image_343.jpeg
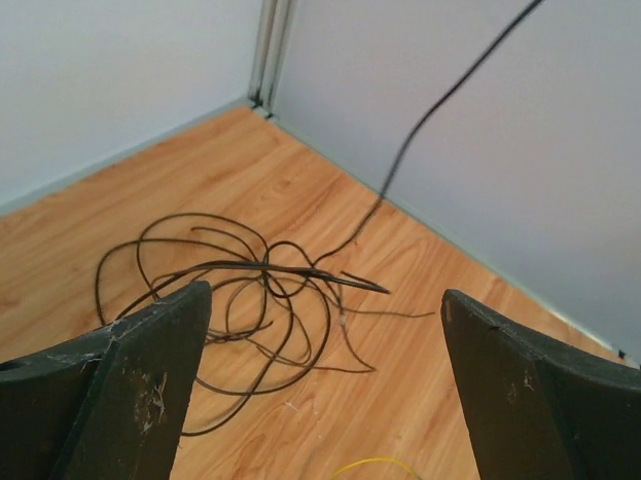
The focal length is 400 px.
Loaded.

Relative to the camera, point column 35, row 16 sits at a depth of 338 mm.
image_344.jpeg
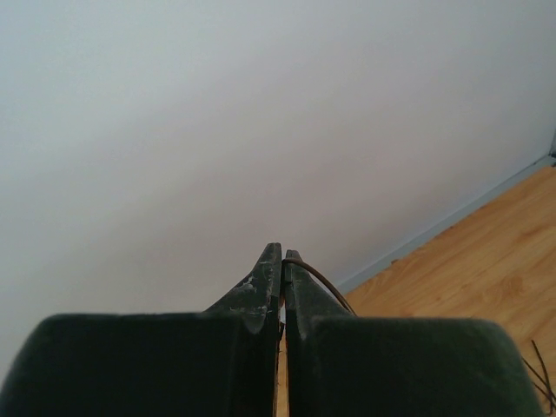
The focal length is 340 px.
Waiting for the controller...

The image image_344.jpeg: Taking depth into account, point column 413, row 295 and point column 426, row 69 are 336 mm apart.
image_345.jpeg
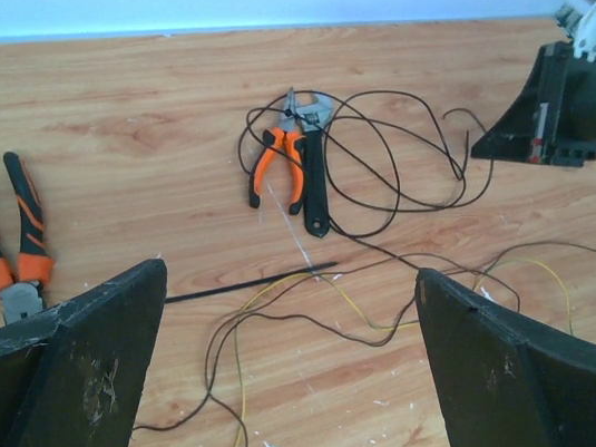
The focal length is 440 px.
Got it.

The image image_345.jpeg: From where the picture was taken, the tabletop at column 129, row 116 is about 459 mm away.
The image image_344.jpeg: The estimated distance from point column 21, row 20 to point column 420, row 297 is 573 mm.
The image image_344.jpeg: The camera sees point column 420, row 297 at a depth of 537 mm.
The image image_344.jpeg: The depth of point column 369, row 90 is 406 mm.
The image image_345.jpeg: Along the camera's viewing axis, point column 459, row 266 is 446 mm out.
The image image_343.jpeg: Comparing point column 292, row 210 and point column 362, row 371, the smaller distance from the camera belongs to point column 362, row 371.
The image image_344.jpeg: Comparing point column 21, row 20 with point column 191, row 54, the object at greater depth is point column 191, row 54.
